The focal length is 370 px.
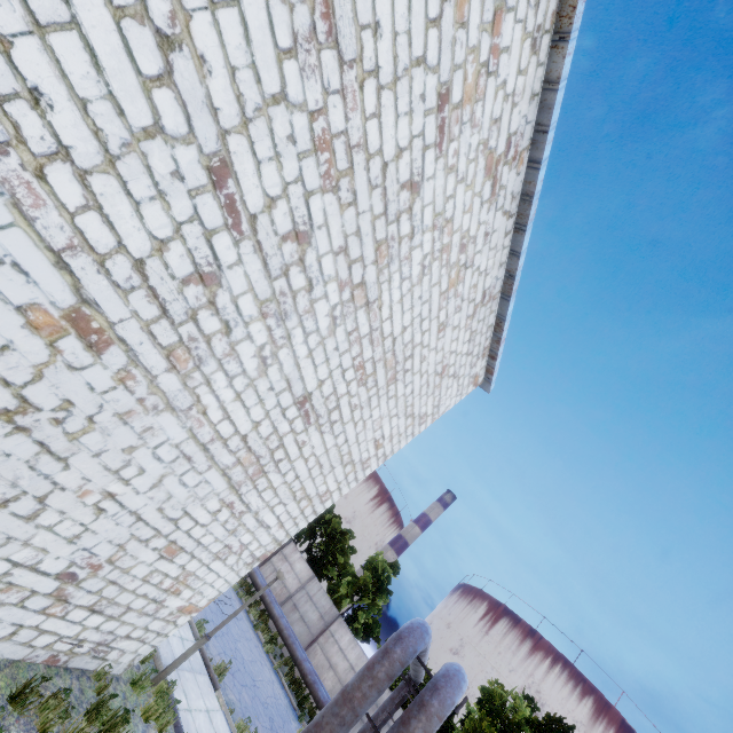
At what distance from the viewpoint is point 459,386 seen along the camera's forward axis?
34.4 ft

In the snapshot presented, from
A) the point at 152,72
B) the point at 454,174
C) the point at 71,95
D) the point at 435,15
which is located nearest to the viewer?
the point at 71,95

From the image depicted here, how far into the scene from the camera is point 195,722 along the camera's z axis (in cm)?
865

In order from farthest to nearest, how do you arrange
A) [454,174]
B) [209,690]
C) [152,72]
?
[209,690] → [454,174] → [152,72]

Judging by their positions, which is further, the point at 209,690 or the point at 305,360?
the point at 209,690

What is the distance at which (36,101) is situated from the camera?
8.83 ft

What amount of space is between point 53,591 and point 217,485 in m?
2.42

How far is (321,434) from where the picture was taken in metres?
7.29

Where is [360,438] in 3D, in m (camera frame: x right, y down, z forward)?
(-0.14, 1.63, 8.36)

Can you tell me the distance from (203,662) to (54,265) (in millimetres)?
12641

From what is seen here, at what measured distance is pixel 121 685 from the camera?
709 cm

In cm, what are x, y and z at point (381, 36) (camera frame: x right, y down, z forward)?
(17, -363, 402)

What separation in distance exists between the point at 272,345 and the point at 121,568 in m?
4.26

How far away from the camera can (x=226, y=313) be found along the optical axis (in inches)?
180

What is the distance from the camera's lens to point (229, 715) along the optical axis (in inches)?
398

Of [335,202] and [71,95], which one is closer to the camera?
[71,95]

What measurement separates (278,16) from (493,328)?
8039 mm

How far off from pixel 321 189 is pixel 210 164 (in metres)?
1.35

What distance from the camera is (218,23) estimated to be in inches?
122

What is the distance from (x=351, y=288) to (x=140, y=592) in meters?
6.30

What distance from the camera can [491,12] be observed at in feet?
15.6

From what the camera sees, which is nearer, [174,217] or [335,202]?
[174,217]

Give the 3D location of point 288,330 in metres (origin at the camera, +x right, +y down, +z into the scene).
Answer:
(-1.15, -0.53, 5.35)
